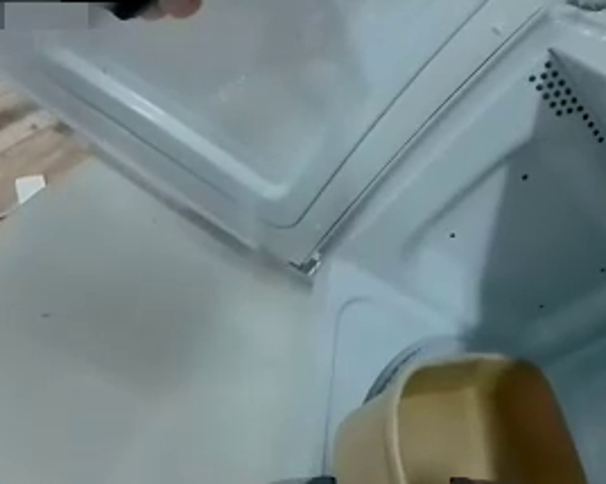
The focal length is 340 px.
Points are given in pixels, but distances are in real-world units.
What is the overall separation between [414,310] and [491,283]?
0.073 metres

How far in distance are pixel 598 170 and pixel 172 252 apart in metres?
0.273

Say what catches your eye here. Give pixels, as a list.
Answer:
- yellow container [496, 403]

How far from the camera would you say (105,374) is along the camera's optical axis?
0.545 ft

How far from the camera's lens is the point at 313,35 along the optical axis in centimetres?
17.6

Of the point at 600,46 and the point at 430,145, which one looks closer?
the point at 600,46

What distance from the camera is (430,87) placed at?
161 millimetres

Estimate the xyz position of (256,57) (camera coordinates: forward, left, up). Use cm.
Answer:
(19.2, 2.9, 10.4)

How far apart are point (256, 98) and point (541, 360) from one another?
345 millimetres

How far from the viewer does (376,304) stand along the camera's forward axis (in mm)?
236

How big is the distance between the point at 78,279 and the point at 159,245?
2.25 inches

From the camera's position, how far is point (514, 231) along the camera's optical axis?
0.712 ft

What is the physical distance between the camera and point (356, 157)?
19.6 centimetres

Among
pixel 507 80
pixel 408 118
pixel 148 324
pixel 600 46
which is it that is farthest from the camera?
pixel 148 324

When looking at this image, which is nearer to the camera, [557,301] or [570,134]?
[570,134]

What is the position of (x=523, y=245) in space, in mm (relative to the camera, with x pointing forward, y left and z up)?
(221, -163, 3)

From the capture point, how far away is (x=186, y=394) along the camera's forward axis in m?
0.179

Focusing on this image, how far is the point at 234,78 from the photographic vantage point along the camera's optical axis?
20.3cm
